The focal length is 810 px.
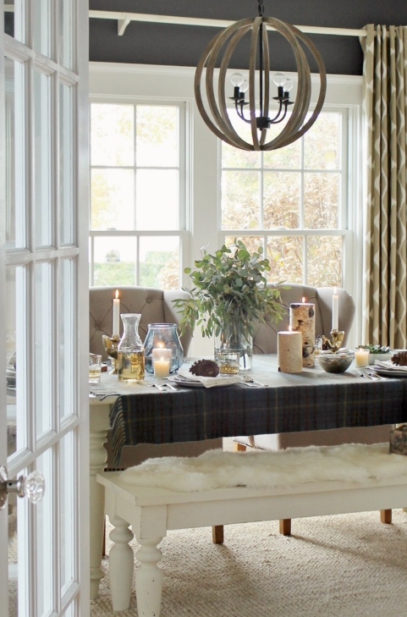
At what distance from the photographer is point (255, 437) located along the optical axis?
3.48m

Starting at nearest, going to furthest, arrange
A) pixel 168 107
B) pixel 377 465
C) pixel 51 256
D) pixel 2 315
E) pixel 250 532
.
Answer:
pixel 2 315
pixel 51 256
pixel 377 465
pixel 250 532
pixel 168 107

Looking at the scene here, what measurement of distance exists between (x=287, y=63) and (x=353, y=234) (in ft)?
4.04

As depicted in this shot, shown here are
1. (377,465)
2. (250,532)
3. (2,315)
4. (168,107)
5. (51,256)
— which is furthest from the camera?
(168,107)

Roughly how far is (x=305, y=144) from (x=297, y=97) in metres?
2.28

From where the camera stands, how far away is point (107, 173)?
5.11 m

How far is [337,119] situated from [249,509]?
3551 millimetres

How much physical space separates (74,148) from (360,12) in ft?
13.6

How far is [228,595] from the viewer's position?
2840mm

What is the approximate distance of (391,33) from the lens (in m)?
5.26

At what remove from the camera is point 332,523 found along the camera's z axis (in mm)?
3574

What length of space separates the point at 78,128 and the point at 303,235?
383cm

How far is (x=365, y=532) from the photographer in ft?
11.3

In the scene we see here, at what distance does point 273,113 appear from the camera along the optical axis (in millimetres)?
5324

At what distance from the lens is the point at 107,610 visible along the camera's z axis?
2711mm

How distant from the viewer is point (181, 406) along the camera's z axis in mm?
2752

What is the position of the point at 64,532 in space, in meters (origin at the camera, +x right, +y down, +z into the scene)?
(-0.29, 0.47, 1.74)

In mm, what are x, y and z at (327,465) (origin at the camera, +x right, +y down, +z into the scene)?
(413, 521, 2711)

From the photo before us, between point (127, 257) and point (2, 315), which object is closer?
point (2, 315)

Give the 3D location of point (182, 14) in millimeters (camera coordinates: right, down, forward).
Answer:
(-132, -1825, 4970)

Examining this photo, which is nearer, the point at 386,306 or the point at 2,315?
the point at 2,315

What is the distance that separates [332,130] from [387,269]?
1022mm

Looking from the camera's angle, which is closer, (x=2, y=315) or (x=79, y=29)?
(x=2, y=315)
